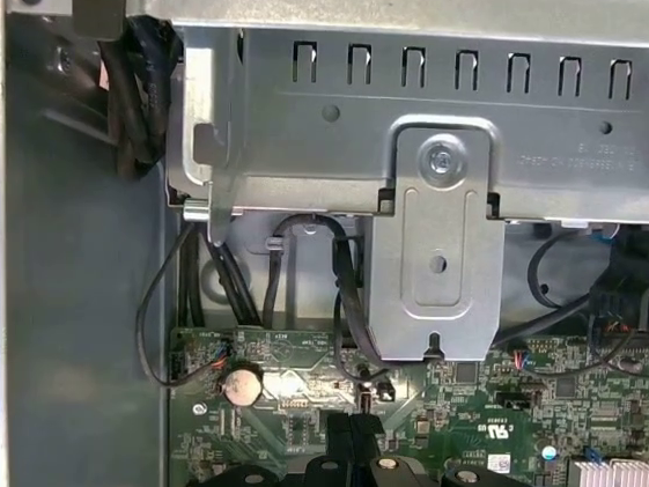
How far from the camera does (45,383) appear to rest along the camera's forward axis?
0.422 ft

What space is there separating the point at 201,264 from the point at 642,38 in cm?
21.9

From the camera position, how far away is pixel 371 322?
0.543ft

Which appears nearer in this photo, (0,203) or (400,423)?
(0,203)

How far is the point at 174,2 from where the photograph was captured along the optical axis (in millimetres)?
92

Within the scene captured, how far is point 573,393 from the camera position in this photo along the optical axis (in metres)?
0.257

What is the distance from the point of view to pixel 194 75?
0.101 meters

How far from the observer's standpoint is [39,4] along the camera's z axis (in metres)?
0.093

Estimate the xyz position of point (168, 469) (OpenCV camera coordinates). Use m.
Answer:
(-0.086, 0.125, 0.247)

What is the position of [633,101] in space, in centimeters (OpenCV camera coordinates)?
(11.2, -5.2, 16.7)

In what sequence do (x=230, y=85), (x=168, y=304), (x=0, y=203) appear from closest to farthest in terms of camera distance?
(x=0, y=203) < (x=230, y=85) < (x=168, y=304)

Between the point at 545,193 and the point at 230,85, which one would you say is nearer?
the point at 230,85

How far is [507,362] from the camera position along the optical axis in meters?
0.254

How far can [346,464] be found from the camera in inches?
4.44

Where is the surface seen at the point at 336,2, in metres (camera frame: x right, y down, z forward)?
(0.002, -0.049, 0.094)

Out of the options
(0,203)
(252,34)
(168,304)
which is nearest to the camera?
(0,203)

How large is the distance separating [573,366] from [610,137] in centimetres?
14.5

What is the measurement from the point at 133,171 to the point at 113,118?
3.1 cm

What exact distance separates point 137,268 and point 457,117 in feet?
0.480

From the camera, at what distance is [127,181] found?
18.4cm

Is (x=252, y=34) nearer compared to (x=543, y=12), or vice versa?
(x=543, y=12)

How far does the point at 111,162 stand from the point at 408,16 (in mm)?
124

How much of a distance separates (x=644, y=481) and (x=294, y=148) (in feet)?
0.883
